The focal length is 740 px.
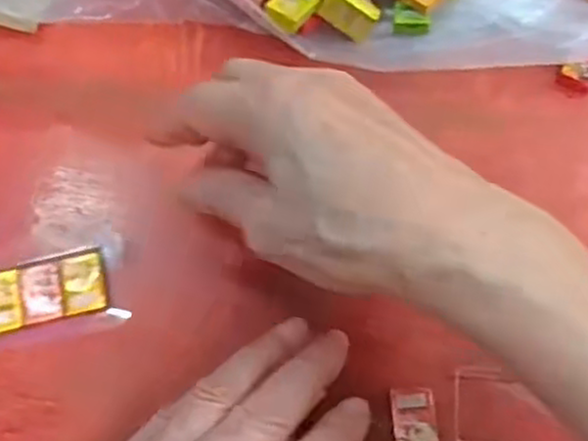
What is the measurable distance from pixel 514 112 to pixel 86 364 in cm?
22.3

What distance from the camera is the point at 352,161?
0.730ft

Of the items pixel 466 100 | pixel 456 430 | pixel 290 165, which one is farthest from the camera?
pixel 466 100

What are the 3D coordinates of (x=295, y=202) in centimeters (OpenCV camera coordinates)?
(0.1, -0.5, 22.6)

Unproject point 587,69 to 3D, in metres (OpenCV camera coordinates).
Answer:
(0.136, -0.070, 0.344)

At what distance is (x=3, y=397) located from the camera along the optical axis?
30.1cm

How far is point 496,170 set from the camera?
1.107 feet

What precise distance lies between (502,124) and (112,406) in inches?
8.46

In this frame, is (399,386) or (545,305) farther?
(399,386)

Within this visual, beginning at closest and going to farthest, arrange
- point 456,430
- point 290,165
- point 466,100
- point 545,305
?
point 545,305 → point 290,165 → point 456,430 → point 466,100

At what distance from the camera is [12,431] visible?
29.7 cm

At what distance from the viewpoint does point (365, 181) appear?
0.220m

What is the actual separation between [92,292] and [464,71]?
0.653 ft

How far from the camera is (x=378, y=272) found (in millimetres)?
220

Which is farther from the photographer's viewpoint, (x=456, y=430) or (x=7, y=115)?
(x=7, y=115)

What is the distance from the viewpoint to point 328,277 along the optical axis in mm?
232

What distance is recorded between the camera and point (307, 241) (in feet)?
0.739

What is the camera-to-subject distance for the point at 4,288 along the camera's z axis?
12.27 inches

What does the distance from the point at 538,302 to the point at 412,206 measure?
44 mm

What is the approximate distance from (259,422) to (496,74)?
0.204 meters

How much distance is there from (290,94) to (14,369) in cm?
16.8

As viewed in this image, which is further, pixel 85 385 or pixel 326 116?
pixel 85 385

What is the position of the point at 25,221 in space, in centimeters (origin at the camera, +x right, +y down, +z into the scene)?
(-12.0, 0.0, 32.8)
